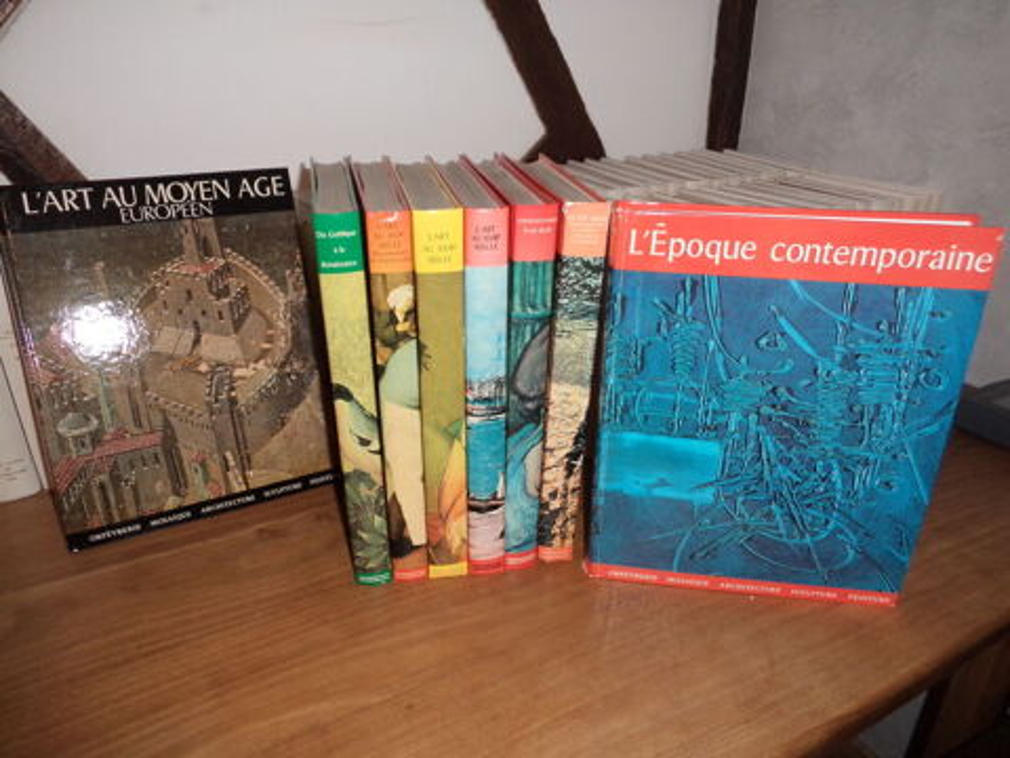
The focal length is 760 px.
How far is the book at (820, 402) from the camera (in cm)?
56.0
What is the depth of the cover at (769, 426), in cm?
56.0
